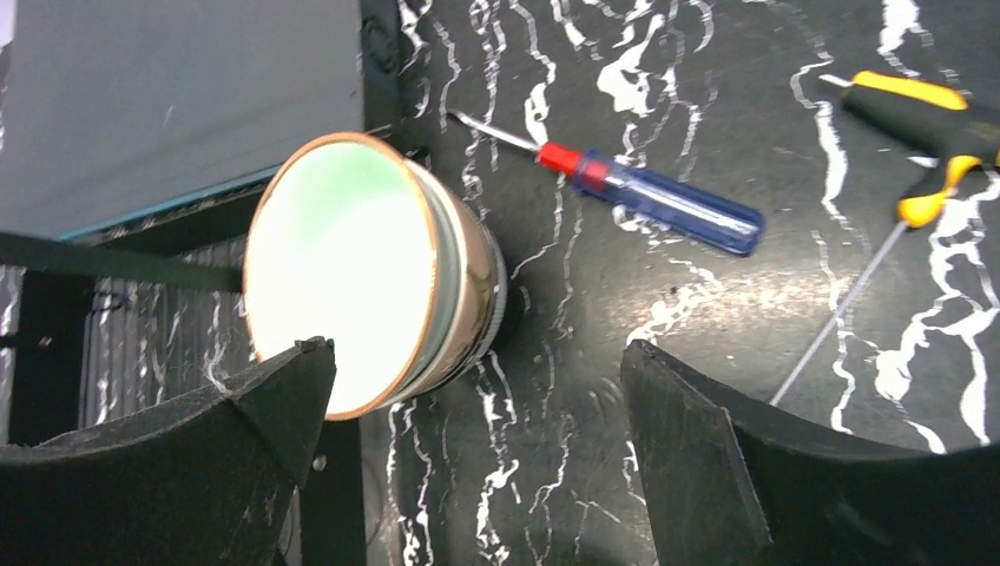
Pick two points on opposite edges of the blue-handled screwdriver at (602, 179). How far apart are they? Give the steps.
Physical span ≈ 2.0 cm
Opposite edges: (596, 195), (610, 159)
Span in pixels = √((610 - 596)² + (195 - 159)²) = 39 px
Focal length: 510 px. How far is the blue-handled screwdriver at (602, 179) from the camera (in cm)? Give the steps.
Distance = focal length × physical span / span in pixels = 510 × 2.0 / 39 = 26.2 cm
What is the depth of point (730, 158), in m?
0.257
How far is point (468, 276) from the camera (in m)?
0.193
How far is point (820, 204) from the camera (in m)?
0.237
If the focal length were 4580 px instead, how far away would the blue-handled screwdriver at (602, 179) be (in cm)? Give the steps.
Distance = focal length × physical span / span in pixels = 4580 × 2.0 / 39 = 234.9 cm
